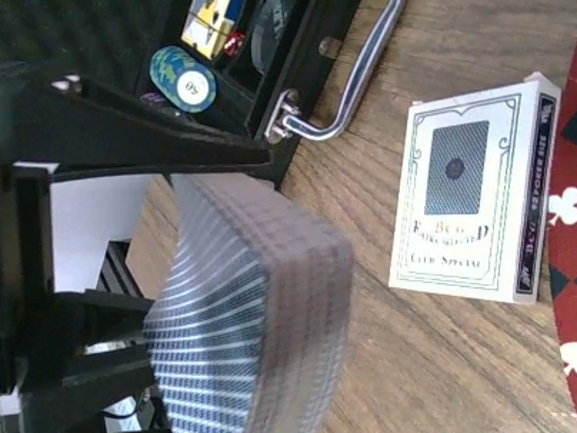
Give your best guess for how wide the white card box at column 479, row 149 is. About 6.5 cm.
